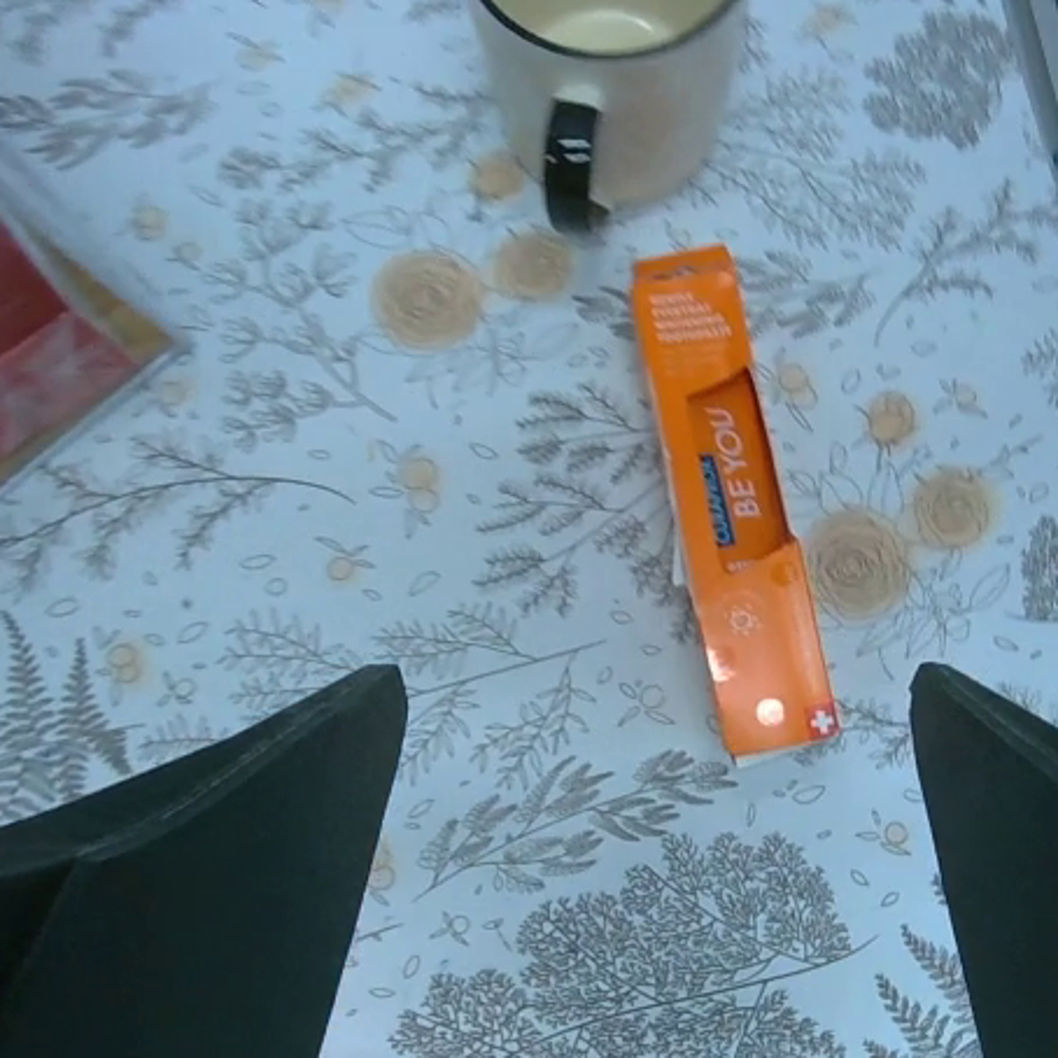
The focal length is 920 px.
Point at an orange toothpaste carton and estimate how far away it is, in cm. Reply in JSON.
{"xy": [742, 553], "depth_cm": 29.5}
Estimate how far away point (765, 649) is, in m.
0.28
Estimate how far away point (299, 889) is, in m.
0.11
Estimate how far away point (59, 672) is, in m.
0.31
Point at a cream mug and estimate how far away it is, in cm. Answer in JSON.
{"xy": [607, 87], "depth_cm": 26.4}
